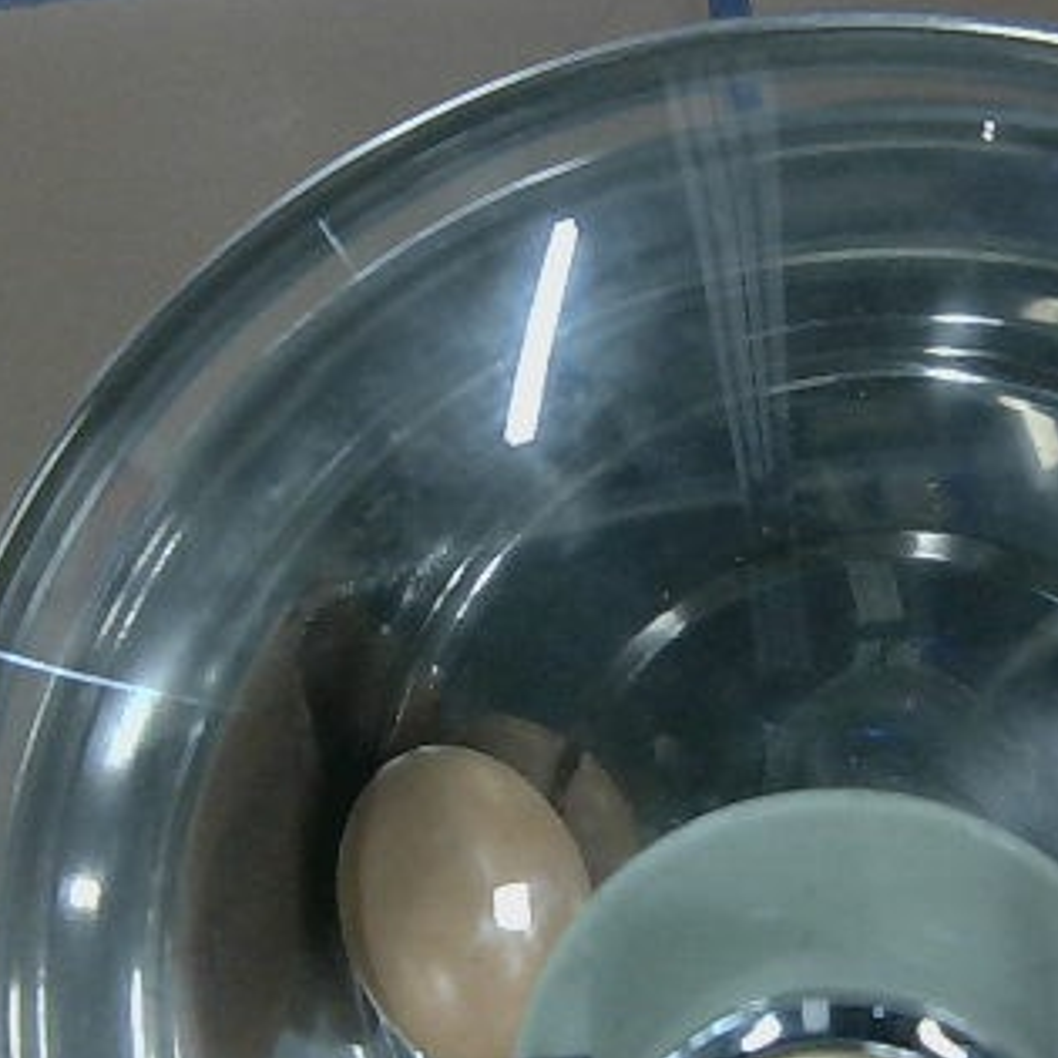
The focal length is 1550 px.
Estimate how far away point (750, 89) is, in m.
0.197
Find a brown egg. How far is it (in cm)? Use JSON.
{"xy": [458, 881], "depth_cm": 26.3}
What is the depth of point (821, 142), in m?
0.202
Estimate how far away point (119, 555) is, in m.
0.203
